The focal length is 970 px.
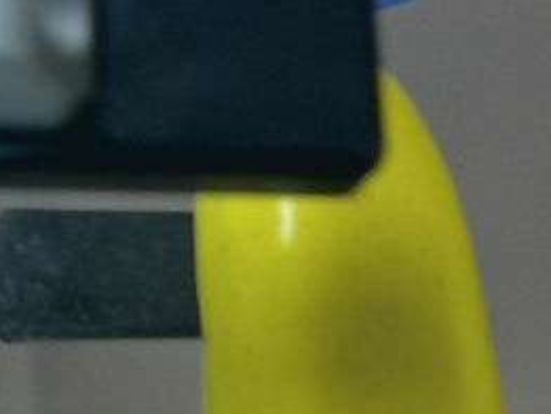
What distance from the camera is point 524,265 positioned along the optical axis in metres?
0.33

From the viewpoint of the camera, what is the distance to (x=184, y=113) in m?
0.07

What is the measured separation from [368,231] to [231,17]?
0.04 metres

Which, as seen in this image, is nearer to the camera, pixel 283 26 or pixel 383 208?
pixel 283 26

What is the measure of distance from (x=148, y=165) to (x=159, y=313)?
8.6 centimetres

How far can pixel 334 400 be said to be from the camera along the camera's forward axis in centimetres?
11.0

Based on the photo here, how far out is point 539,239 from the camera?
33.2 centimetres

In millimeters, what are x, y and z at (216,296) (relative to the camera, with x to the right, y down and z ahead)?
(-7, 11, 120)

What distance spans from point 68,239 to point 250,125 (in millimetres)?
88

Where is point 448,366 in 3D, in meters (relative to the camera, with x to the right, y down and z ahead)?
(0.021, 0.019, 0.115)

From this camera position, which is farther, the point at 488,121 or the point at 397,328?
the point at 488,121

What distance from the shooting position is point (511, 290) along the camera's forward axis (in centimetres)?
33.6

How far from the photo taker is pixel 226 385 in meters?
0.12

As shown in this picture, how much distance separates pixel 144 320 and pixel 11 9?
0.10m

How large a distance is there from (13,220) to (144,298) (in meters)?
0.02

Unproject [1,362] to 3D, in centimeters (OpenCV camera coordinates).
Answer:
(-14.5, 8.2, 50.9)

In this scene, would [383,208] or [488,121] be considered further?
[488,121]

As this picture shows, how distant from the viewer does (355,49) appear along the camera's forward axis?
7.9 centimetres

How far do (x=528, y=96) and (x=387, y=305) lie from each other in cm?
24.0

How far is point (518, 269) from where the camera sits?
33.6cm

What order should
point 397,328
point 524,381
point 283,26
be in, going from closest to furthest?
point 283,26 < point 397,328 < point 524,381

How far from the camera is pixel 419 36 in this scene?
0.37 meters

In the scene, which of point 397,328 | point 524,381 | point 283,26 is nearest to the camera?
point 283,26
